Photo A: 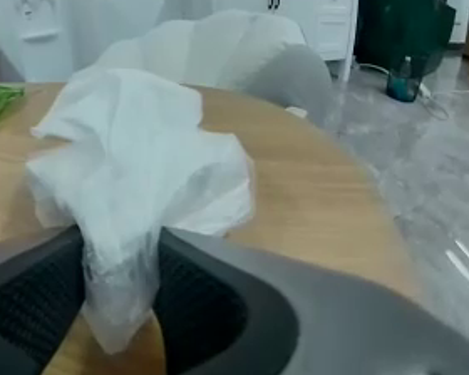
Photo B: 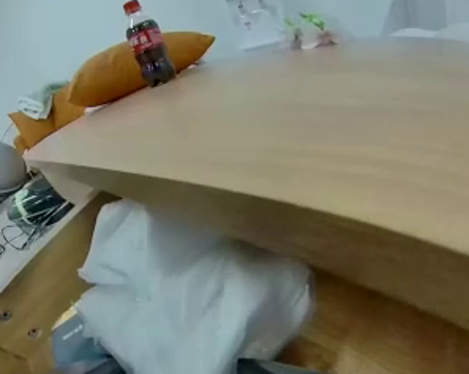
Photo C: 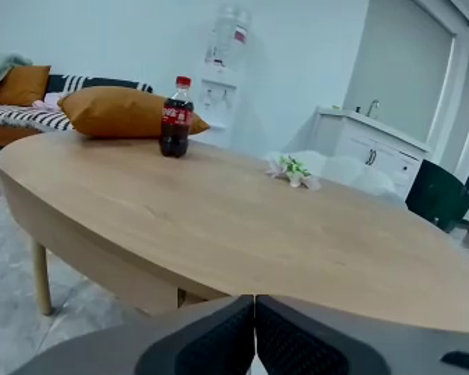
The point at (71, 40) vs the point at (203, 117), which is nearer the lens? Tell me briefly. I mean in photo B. The point at (203, 117), it seems.
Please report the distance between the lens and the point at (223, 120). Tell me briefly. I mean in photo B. Roughly 10.2cm from the viewpoint.
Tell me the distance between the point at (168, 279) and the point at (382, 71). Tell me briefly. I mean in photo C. Roughly 248.2cm.
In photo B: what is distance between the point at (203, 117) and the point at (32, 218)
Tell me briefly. Best guess: 136.8cm.
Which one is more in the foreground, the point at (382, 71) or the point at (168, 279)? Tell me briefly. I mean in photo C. That's the point at (168, 279).
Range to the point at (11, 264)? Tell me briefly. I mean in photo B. Looks like 84.9cm.
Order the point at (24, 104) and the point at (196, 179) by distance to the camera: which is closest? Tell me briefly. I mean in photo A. The point at (196, 179) is in front.
